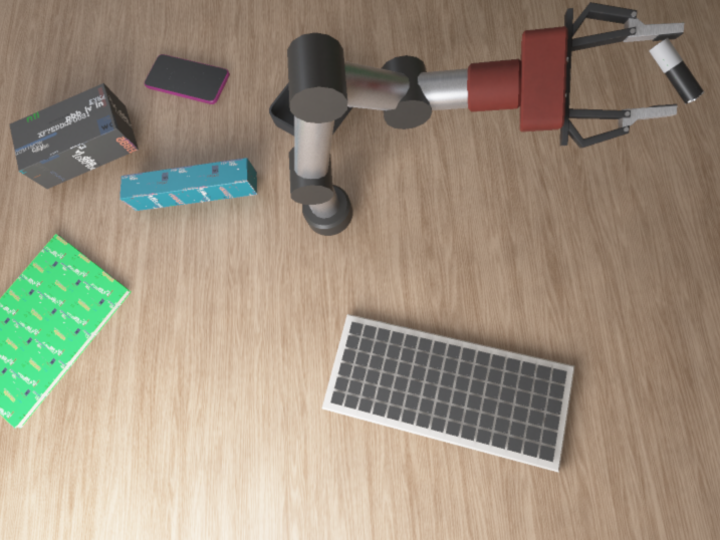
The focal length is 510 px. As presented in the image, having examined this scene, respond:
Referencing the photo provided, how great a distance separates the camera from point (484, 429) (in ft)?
2.066

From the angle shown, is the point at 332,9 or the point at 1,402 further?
the point at 332,9

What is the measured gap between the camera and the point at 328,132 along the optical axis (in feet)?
1.752

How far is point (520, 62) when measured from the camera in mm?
529

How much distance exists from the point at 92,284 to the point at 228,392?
274 millimetres

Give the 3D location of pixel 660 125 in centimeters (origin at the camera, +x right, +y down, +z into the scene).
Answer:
(43.1, -20.7, 73.3)

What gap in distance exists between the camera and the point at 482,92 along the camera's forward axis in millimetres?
535

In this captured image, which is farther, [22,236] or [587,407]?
[22,236]

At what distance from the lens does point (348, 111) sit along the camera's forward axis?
808 millimetres

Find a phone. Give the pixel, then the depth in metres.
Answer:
(187, 78), 0.865 metres

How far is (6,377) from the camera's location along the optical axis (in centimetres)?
74.3

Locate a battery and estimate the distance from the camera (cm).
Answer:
(677,71), 49.8 cm

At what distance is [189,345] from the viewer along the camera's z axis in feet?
2.397

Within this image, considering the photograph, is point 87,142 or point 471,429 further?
point 87,142

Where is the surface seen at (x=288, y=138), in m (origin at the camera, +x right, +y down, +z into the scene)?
(-0.113, -0.209, 0.812)

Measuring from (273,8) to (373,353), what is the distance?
2.068 feet

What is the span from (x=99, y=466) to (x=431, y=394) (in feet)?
1.517

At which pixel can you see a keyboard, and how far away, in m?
[452,390], 0.649 m

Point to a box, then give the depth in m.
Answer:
(189,185), 0.758 m

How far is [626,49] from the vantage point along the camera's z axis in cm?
77.7

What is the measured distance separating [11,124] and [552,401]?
90.4cm
